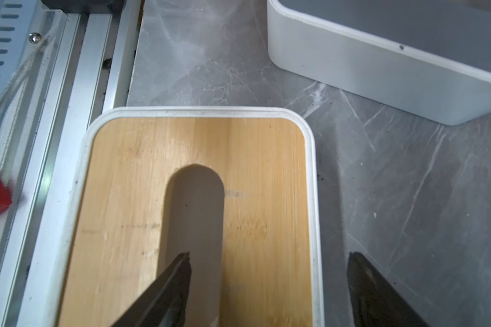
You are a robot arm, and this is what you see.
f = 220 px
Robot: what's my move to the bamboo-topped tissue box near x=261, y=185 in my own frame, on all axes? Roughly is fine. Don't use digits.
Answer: One centimetre to the left / two centimetres up / three centimetres forward.
